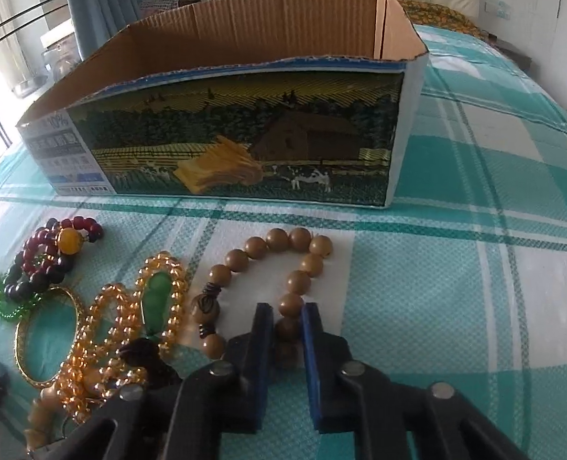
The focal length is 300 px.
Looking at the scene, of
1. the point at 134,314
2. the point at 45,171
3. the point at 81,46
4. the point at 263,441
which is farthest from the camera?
the point at 81,46

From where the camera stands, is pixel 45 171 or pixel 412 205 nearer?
pixel 412 205

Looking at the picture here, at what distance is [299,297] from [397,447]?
0.08m

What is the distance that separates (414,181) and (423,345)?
105 millimetres

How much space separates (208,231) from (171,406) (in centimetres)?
11.0

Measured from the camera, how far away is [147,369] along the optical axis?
0.10 m

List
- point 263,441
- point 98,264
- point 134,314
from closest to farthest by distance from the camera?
point 263,441, point 134,314, point 98,264

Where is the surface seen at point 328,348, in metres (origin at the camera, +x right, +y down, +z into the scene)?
(0.015, 0.039, 0.091)

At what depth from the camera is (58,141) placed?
154mm

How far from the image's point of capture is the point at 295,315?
12.5 centimetres

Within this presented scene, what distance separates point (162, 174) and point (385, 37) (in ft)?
0.73

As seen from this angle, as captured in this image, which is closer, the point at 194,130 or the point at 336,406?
the point at 336,406

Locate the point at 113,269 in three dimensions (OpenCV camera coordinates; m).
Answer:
(-0.102, 0.023, 0.154)

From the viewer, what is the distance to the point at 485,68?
0.32m

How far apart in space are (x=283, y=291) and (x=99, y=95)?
14.2 cm

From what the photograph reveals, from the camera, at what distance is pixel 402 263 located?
139 mm

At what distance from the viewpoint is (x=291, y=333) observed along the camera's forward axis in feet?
0.39

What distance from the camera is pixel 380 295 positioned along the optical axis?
0.427ft

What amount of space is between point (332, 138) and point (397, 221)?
0.06 m

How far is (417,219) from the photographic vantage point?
15.5cm

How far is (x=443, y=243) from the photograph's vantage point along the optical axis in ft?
0.47

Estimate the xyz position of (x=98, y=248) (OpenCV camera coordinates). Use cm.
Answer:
(-12.1, 1.2, 16.5)

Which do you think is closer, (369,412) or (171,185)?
(369,412)
